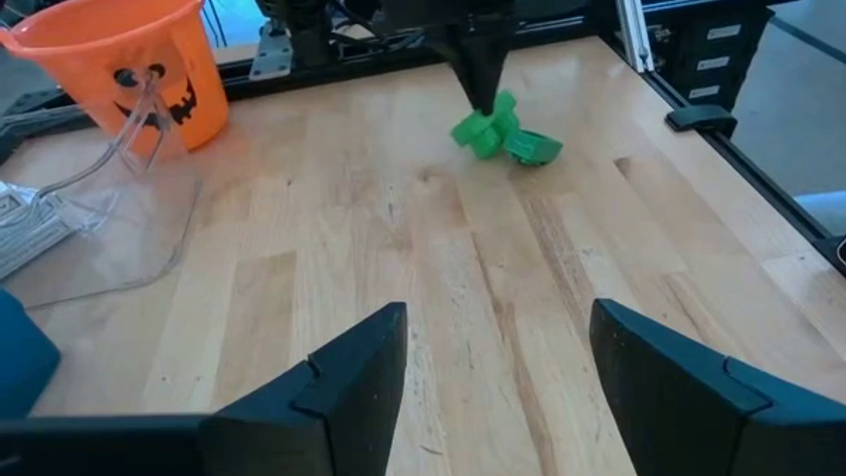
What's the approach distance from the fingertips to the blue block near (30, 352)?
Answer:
About 15.3cm along the axis.
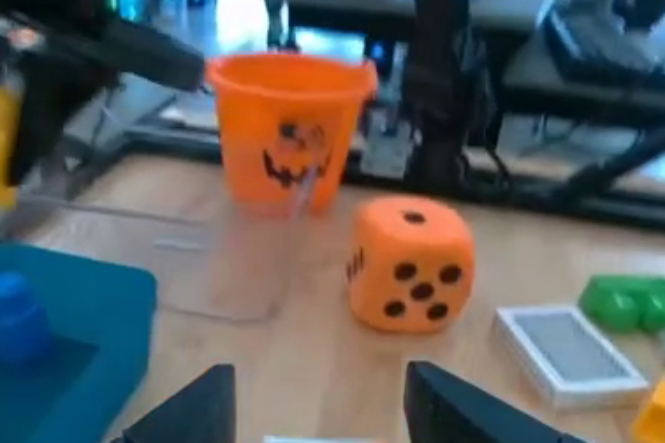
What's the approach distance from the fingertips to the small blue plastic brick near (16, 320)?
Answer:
About 23.5cm along the axis.
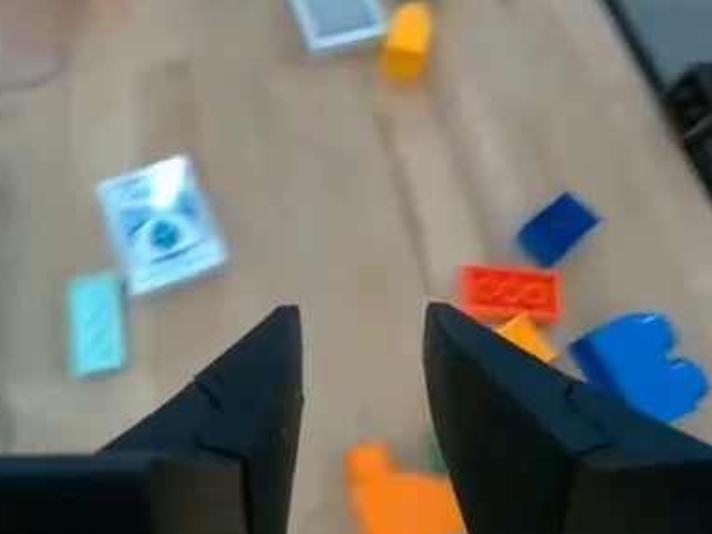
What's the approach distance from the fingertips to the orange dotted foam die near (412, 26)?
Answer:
About 40.8cm along the axis.
